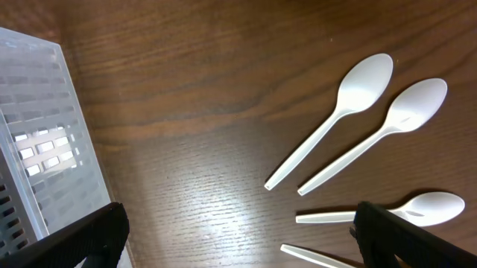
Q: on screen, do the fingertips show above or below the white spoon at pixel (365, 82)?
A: Below
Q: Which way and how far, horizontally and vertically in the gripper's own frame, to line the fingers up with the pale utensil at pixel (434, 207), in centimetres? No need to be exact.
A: Right by 20cm, then down by 10cm
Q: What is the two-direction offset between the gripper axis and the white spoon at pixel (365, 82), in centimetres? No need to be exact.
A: Right by 12cm, then up by 2cm
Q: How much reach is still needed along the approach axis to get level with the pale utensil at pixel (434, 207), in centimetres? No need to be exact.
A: 12cm
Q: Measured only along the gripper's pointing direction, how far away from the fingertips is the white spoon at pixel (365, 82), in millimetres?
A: 147mm
